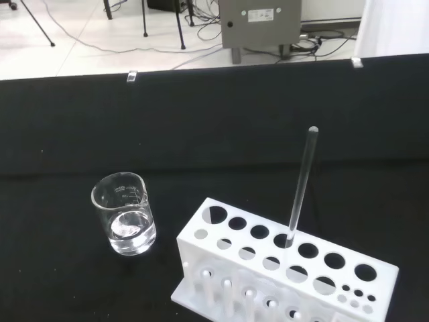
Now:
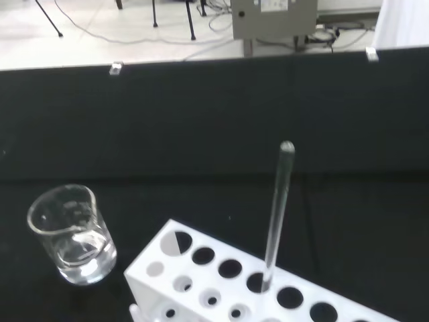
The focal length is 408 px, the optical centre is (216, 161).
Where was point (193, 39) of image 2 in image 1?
[183, 48]
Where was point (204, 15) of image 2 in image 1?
[192, 24]
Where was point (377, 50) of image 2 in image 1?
[362, 59]
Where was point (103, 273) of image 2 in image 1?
[148, 245]
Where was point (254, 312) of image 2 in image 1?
[282, 261]
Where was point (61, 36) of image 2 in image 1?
[53, 46]
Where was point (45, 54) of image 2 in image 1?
[38, 63]
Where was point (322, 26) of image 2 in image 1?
[306, 35]
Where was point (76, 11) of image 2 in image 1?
[67, 21]
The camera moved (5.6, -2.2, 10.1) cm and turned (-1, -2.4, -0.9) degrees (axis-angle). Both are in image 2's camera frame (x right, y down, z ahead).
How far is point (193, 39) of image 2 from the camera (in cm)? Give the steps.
Match in image 1: (183, 48)
Lens distortion: small
Without the rotation = (183, 48) rotated by (1, 2.4, 0.9) degrees = (202, 40)
Disparity in x = 202 - 193 = 9 px, too small to triangulate
Estimated depth ~ 260.7 cm
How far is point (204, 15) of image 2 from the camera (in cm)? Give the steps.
Match in image 1: (192, 24)
Lens distortion: small
Without the rotation = (192, 24) rotated by (1, 2.4, 0.9) degrees = (211, 16)
Disparity in x = 211 - 204 = 7 px, too small to triangulate
Estimated depth ~ 287.3 cm
